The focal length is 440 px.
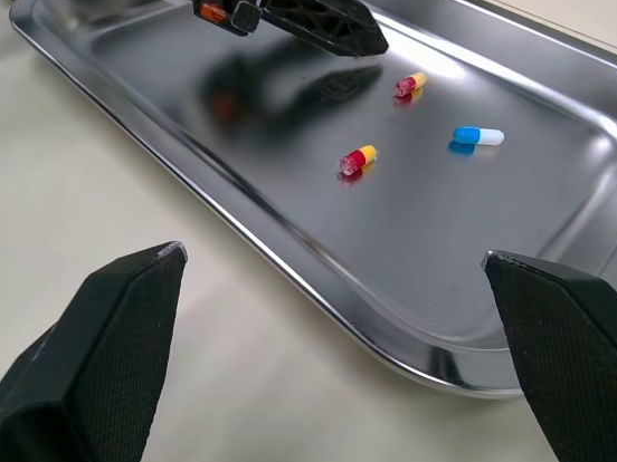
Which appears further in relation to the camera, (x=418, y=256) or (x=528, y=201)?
(x=528, y=201)

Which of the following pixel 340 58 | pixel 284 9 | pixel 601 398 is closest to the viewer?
pixel 601 398

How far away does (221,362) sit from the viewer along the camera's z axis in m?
0.13

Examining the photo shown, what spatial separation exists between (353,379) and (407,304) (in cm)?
3.3

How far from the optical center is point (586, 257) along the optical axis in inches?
6.01

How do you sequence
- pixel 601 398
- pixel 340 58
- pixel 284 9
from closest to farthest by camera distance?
1. pixel 601 398
2. pixel 284 9
3. pixel 340 58

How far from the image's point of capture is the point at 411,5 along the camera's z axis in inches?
10.43

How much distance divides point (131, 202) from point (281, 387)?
95 millimetres

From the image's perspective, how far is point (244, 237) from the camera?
139mm

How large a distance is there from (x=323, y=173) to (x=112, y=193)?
8.7 centimetres

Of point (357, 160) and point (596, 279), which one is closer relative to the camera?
point (596, 279)

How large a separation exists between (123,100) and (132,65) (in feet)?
0.20

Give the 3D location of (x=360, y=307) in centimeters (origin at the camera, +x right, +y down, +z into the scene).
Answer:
(1.5, 2.2, 12.5)

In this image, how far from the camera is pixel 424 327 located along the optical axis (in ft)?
0.47

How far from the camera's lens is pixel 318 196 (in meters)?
0.18

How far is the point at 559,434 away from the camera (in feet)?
0.24

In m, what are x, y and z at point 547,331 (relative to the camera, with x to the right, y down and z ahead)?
(0.042, 0.018, 0.078)

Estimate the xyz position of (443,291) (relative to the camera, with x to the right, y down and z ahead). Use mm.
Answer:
(47, 21, 152)

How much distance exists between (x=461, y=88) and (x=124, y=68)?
0.18 metres

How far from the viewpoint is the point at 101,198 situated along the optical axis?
0.566 ft

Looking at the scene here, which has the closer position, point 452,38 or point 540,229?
point 540,229

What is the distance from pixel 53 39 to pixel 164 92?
57 millimetres

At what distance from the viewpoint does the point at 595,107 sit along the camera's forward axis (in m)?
0.22
